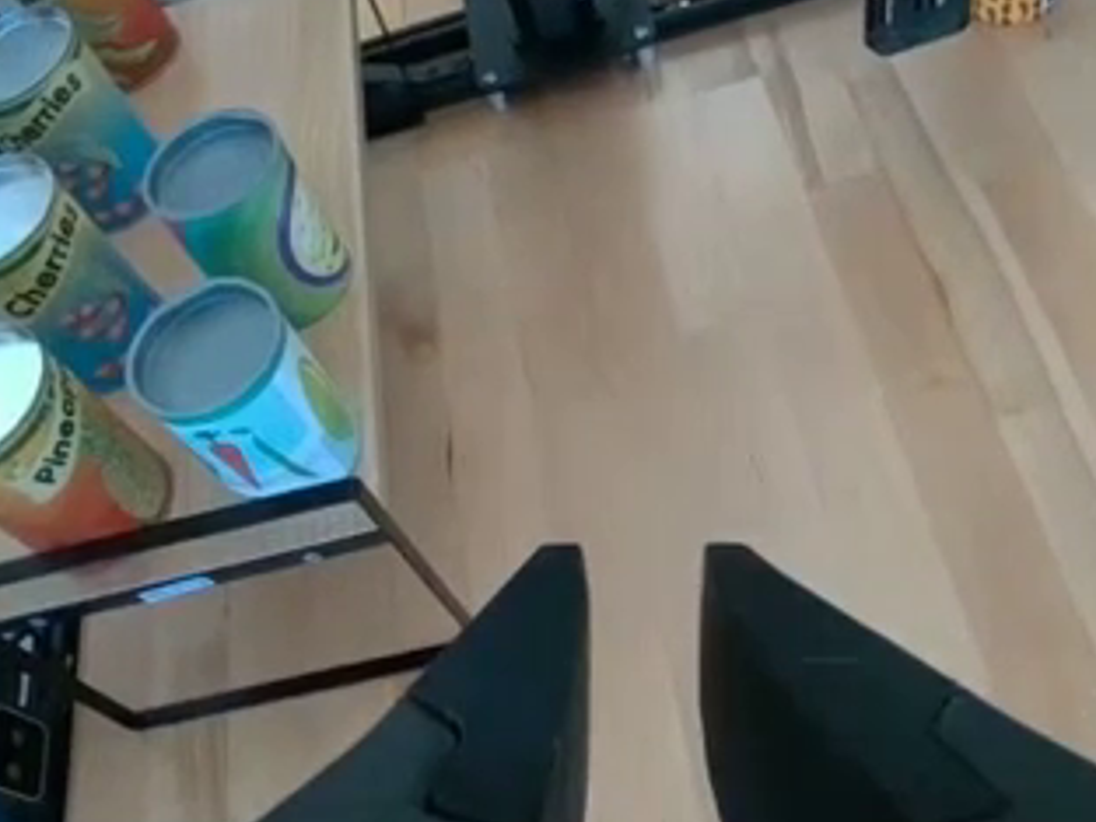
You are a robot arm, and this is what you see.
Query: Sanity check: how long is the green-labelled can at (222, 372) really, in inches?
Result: 3.6
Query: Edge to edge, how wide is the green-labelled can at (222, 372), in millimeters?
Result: 56
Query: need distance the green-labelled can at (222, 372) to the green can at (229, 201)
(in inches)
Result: 3.3
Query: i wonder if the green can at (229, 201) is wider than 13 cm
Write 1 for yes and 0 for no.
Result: 0
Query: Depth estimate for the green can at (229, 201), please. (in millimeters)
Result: 472
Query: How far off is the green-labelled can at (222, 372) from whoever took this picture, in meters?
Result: 0.432
